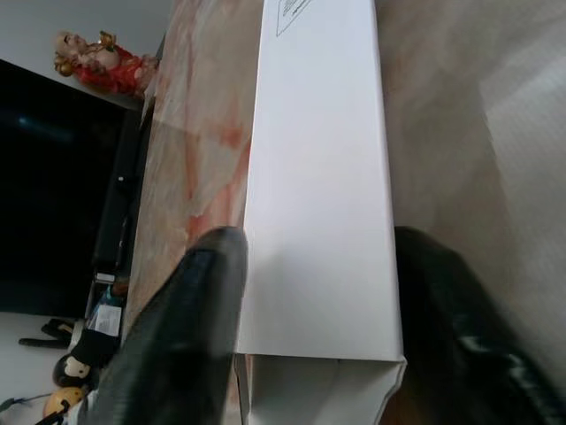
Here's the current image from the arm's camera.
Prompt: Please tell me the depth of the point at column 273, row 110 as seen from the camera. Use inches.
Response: 5.8 inches from the camera.

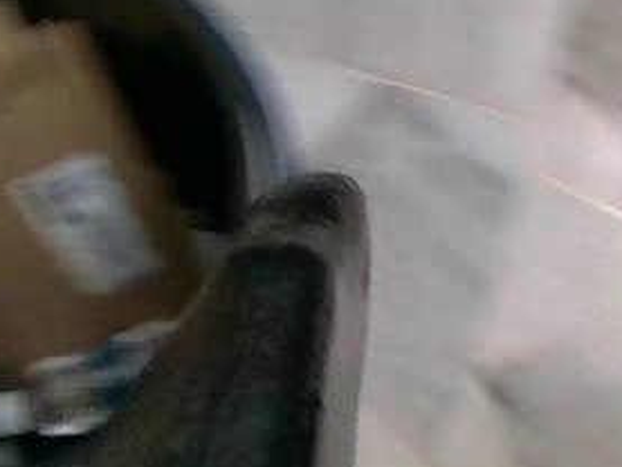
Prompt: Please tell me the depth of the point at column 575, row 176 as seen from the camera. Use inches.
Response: 29.2 inches from the camera.

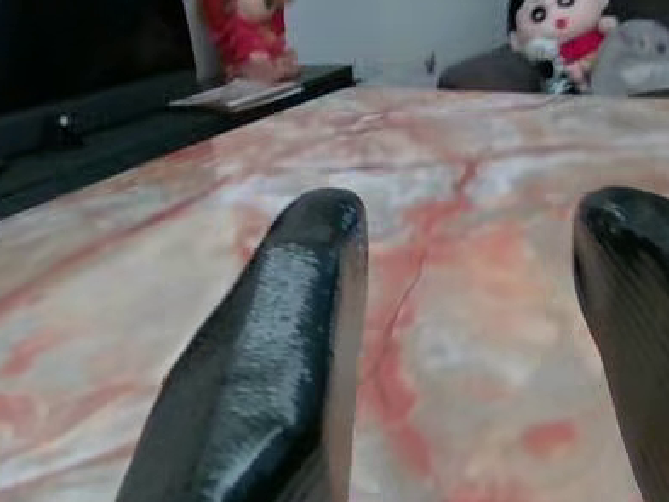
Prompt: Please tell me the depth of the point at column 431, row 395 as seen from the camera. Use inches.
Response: 12.4 inches from the camera.

